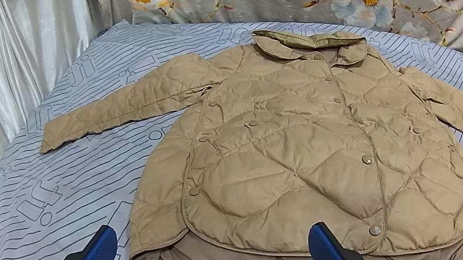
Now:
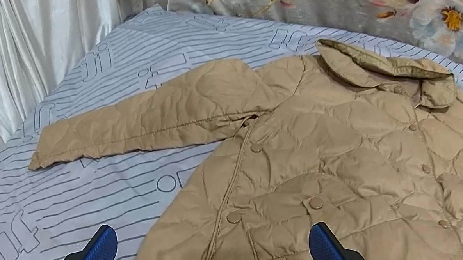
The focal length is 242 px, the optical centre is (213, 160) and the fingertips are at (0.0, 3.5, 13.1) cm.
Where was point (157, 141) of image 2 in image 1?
[143, 113]
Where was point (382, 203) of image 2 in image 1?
[297, 117]
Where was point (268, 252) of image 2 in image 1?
[226, 147]
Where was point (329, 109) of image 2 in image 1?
[262, 77]
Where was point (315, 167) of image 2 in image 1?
[251, 107]
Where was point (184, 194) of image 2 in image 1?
[168, 135]
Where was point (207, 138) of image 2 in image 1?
[179, 106]
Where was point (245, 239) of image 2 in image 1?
[212, 146]
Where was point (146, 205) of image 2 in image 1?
[143, 149]
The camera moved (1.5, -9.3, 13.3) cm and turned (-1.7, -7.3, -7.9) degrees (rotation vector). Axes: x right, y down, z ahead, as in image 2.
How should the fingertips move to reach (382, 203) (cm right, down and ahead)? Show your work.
Same point in image 1: (297, 117)
Lens distortion: too large to triangulate
Depth: about 18.3 cm
Right of the camera: about 15.7 cm
Down from the camera: about 4.0 cm
Offset = (right, down, depth) - fingertips = (15.7, 4.0, 18.3) - (0.0, 3.5, 13.1) = (15.7, 0.5, 5.2) cm
Would the fingertips close on that exact spot? no
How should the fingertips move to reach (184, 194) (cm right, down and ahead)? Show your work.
Same point in image 1: (168, 135)
Lens distortion: small
Without the rotation = (168, 135) rotated by (1.7, 7.3, 7.9) degrees = (203, 124)
Parallax in y = 124 - 194 = -70 px
Pixels from centre = 124 - 160 = -36 px
Depth = (focal length * move down - pixels from centre * move ahead) / parallax = (242 * (-9.3) - (-36) * 13.3) / (-70) = (-2250.6 - (-478.8)) / (-70) = -1771.8 / (-70) = 25.3 cm
Right of the camera = (x - centre x) * depth / focal length = (184 - 213) * 25.3 / 242 = -3.0 cm
Down from the camera = (y - centre y) * depth / focal length = (194 - 160) * 25.3 / 242 = 3.6 cm
Offset = (right, down, depth) - fingertips = (-3.0, 3.6, 25.3) - (0.0, 3.5, 13.1) = (-3.0, 0.1, 12.2) cm
Would the fingertips close on that exact spot? no
